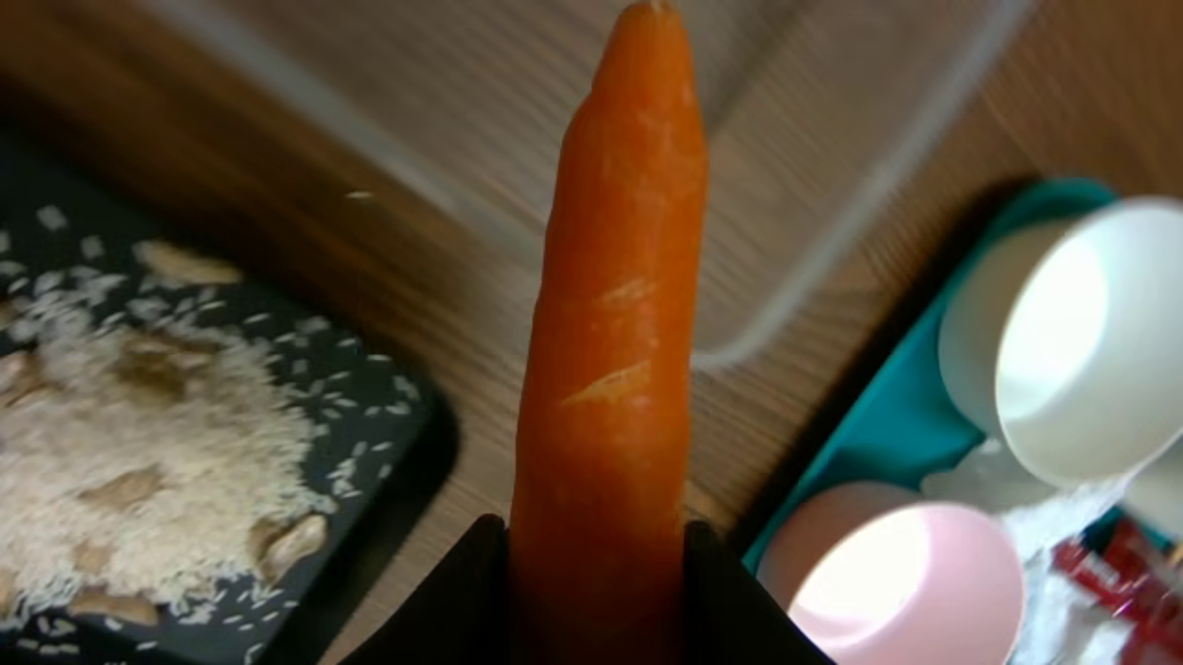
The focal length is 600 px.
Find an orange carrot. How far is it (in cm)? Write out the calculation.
Location: (605, 394)
Opposite edges: (533, 328), (690, 337)
Apparent span = √((690 - 533)² + (337 - 328)²) = 157 px
Real span ≈ 2.2 cm
Distance from the camera = focal length · real span / apparent span = 600 · 2.2 / 157 = 8.4 cm
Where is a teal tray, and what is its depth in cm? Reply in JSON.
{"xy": [901, 436], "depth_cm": 28.8}
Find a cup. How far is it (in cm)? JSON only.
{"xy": [1061, 326], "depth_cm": 29.1}
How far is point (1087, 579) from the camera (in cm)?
30.8
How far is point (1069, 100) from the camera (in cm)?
27.0
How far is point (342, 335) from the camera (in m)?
0.219
